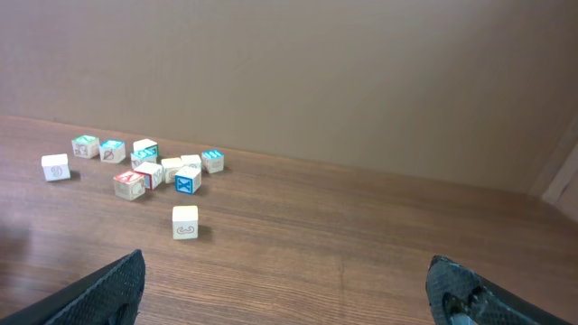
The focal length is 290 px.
What depth does the camera see point (x=494, y=63) at? around 54 centimeters
So how much further back is point (x=47, y=125) than point (x=433, y=303), then? around 53 centimeters
Based on this photo, what's the distance between point (x=125, y=281) and point (x=361, y=226)? around 41 centimeters
How far apart are point (x=47, y=125) and point (x=494, y=63) in real space, point to point? around 90 centimeters
Find how much deeper point (x=107, y=32) is than point (x=361, y=226) in this image. around 11 centimeters
At what distance from the camera does point (x=125, y=281) appear? around 8 centimeters
Guess how far point (x=511, y=94) is from the lens. around 56 centimeters
